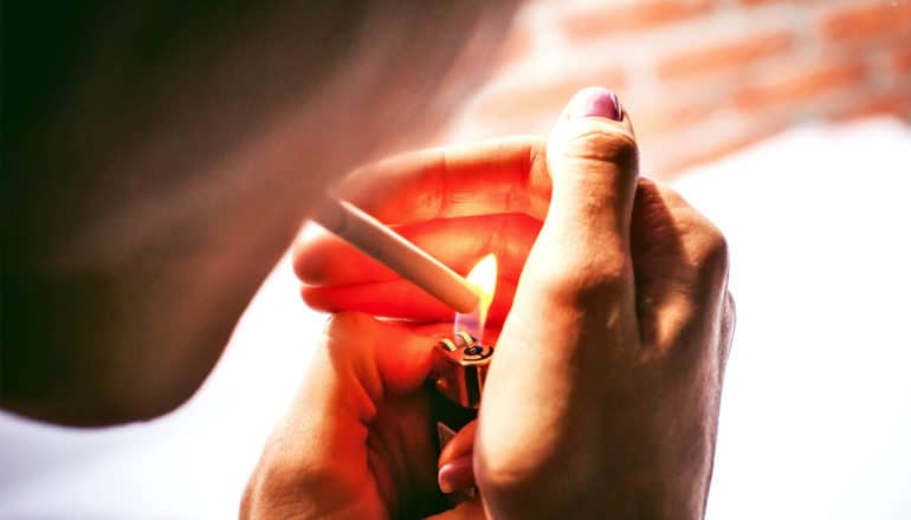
A gripper closing on the cigarette located at x=396, y=253 needs an opening of about 0.8 cm.
The range from the camera to the cigarette located at x=396, y=253 is 23.4 cm.
The distance from the camera to the lighter located at x=464, y=361 is 25.7 cm.
